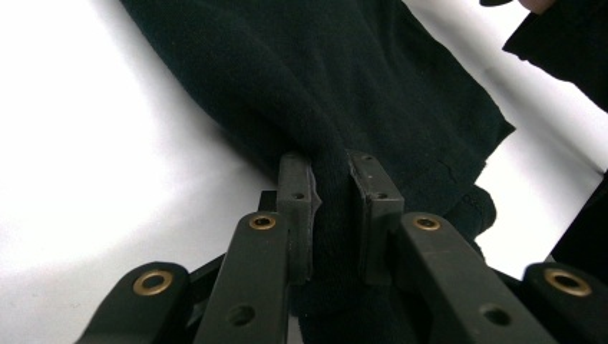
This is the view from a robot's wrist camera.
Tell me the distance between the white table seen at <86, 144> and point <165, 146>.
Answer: 2.8 centimeters
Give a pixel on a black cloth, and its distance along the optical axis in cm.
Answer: <344, 92>, 18.2 centimeters
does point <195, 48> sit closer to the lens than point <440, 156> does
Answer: yes
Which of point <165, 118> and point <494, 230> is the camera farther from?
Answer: point <494, 230>
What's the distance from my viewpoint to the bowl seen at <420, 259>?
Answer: not visible
